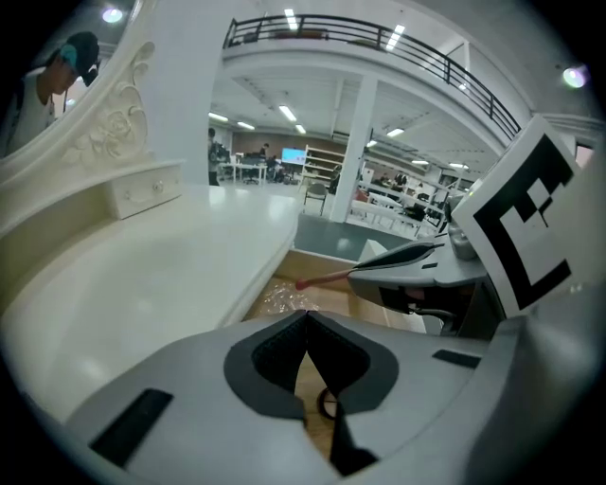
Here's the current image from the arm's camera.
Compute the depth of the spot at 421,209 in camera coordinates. The spot at 421,209 sits about 242 centimetres away.
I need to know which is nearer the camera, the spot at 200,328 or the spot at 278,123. The spot at 200,328 is in front.
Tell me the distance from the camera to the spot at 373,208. Depth: 275 centimetres.
